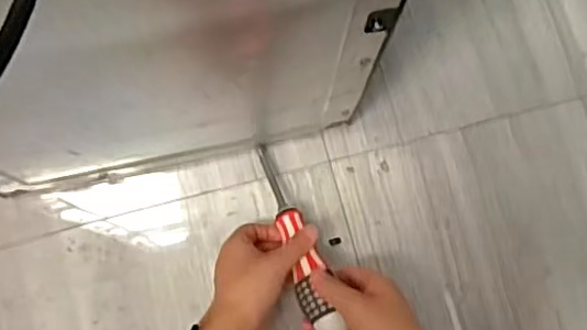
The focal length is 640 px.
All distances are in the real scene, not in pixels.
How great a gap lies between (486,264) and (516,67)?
0.198m

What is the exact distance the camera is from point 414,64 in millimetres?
631

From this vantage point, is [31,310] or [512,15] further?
[512,15]

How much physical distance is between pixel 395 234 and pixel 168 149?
22.0 cm

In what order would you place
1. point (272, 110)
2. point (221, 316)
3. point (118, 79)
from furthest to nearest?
point (272, 110) → point (118, 79) → point (221, 316)

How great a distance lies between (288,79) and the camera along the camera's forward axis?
1.937 feet

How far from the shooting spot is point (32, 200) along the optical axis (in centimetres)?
59.1

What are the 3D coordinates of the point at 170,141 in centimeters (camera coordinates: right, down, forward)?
(-10.9, -2.1, 57.7)

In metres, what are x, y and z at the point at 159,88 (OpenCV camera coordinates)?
(-0.115, -0.065, 0.560)

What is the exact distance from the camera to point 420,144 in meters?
0.612

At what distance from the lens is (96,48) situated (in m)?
0.518

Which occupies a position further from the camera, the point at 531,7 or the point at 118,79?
the point at 531,7

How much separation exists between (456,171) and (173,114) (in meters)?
0.268

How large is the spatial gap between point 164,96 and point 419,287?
0.285 metres

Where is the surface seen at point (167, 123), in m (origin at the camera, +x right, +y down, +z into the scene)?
(-0.111, -0.036, 0.572)

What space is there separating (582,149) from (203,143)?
36.3cm

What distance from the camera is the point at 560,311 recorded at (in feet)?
1.912

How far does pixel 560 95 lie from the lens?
24.76 inches

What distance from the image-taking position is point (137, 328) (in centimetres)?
57.0

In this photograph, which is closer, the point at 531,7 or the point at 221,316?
the point at 221,316

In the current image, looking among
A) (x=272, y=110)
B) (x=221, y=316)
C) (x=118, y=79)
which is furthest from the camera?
(x=272, y=110)

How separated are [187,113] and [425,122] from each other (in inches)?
8.87

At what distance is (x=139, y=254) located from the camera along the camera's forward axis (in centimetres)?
58.4
